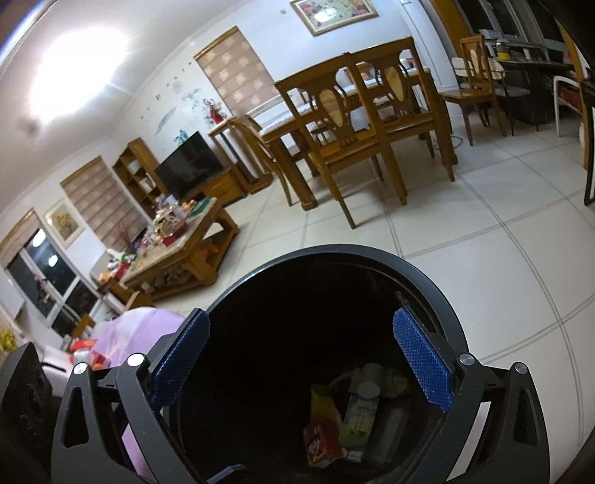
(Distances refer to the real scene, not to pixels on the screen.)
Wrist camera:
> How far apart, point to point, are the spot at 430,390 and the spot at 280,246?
1.74 m
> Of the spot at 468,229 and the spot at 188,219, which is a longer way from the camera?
The spot at 188,219
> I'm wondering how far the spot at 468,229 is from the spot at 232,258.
1.86 m
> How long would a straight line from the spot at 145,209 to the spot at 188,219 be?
2.90 m
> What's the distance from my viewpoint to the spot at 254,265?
1.77 m
